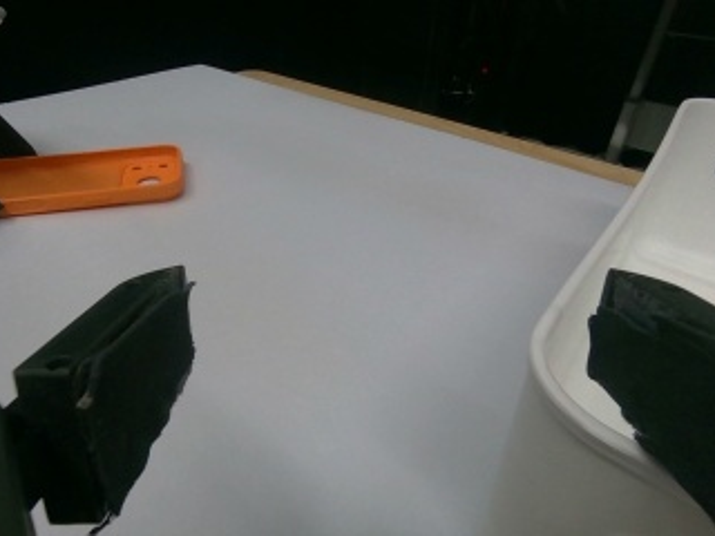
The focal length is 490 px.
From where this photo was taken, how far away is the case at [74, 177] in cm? About 35.7 centimeters.
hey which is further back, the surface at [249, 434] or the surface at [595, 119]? The surface at [595, 119].
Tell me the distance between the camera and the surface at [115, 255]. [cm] About 28.2 centimeters.
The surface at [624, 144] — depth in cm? About 156.5 centimeters.
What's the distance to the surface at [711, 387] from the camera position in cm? About 6.7 centimeters.
